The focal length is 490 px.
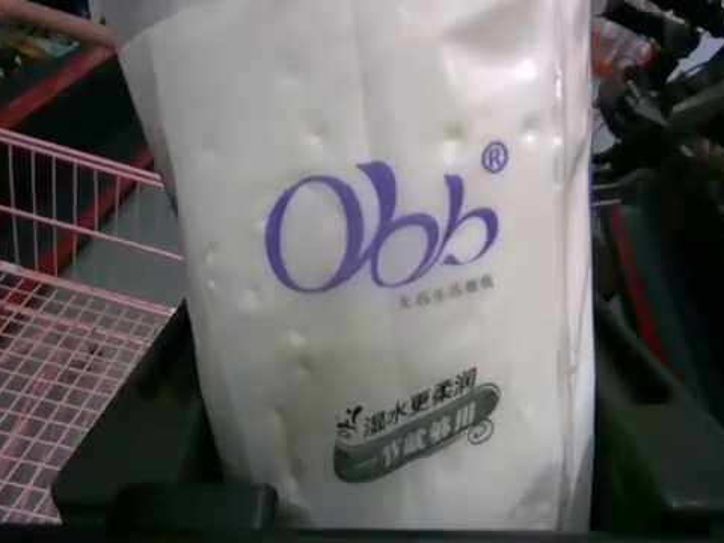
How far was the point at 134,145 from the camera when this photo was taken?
1445mm

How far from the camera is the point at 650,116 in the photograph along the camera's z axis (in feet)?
4.392

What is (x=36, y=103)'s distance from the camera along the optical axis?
1027 millimetres

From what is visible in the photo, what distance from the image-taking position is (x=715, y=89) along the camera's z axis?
3.197 feet

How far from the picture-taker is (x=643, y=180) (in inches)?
61.79

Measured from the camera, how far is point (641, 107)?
4.406 feet

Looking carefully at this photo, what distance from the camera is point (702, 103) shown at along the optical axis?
987mm

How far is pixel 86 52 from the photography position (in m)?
1.156

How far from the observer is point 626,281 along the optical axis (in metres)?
1.815
